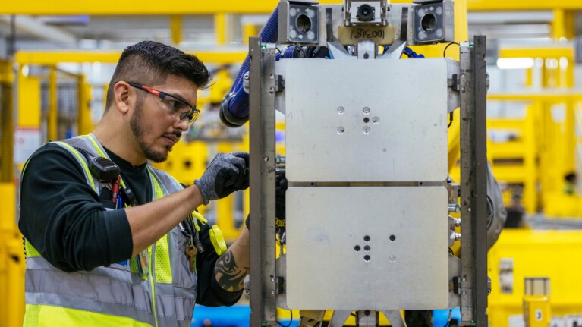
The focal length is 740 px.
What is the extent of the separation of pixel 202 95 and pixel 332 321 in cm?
731

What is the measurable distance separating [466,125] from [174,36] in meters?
5.08

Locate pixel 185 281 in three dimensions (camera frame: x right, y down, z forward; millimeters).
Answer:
(-362, 407, 2541)

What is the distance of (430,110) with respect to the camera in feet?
6.51

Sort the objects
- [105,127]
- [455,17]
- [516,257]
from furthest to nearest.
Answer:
[516,257] > [455,17] > [105,127]

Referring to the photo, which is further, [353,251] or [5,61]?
[5,61]

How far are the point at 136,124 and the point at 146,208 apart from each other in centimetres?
40

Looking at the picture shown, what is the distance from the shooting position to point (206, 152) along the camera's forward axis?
10039mm

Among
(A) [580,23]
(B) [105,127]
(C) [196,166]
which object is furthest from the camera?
(A) [580,23]

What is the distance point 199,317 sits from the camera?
493 cm

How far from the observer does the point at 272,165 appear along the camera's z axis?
6.66ft

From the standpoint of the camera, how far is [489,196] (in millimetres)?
3910

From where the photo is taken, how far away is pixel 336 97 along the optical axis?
1.98 metres

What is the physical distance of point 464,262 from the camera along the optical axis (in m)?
2.04

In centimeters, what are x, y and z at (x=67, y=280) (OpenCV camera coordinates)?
(-67, 35, 222)

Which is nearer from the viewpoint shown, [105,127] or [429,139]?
[429,139]

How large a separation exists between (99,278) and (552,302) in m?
3.38

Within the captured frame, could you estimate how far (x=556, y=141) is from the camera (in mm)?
13414

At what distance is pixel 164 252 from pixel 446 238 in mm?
962

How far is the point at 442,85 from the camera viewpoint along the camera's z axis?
1.99m

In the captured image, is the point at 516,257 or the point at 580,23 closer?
the point at 516,257

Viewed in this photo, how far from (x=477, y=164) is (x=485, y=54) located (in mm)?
301

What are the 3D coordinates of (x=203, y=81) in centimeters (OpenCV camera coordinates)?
(-30, -28, 253)
